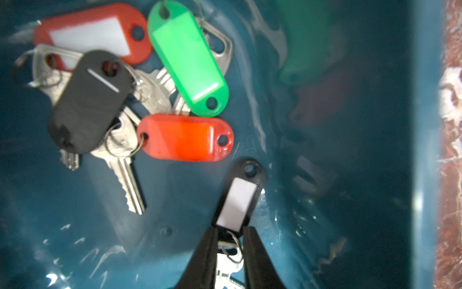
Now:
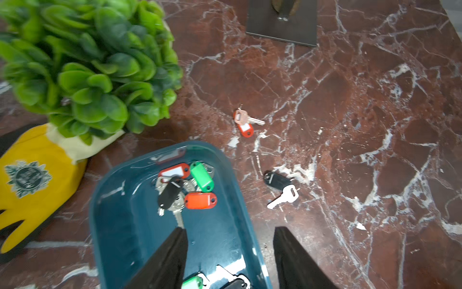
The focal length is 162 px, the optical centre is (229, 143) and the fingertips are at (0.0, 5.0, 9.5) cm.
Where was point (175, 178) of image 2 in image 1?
[99, 56]
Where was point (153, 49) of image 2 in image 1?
out of view
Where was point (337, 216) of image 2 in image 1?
out of view
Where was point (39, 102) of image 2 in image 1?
out of view
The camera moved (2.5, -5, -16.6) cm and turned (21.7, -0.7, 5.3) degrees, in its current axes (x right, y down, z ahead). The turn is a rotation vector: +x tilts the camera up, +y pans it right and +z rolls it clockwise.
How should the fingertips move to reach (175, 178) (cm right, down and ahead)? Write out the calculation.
Match in image 1: (99, 56)
Lens distortion: small
With the camera's turn undone = (99, 56) rotated by (-21.7, 0.7, -5.3) degrees = (111, 135)
Parallax in x = 111 − 175 = -64 px
Pixels from centre = 111 − 229 = -118 px
Depth = (focal length × move right − pixels from centre × move ahead) ÷ parallax = (162 × 2.5 − (-118) × (-16.6)) ÷ (-64) = (405 − 1958.8) ÷ (-64) = -1553.8 ÷ (-64) = 24.3 cm
Right of the camera ≈ -8.2 cm
Down from the camera ≈ 4.9 cm
From the fingertips = (right, down, depth) − fingertips = (-8.2, 4.9, 24.3) − (0.0, 5.0, 9.5) = (-8.2, -0.1, 14.8) cm
Would the fingertips close on that exact spot? no
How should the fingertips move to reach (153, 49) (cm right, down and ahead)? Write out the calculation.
Match in image 1: out of view, so can't triangulate
Depth ≈ 15.2 cm
Right of the camera ≈ -7.2 cm
Down from the camera ≈ -8.3 cm
From the fingertips = (right, down, depth) − fingertips = (-7.2, -8.3, 15.2) − (0.0, 5.0, 9.5) = (-7.2, -13.3, 5.7) cm
Would the fingertips close on that exact spot? no
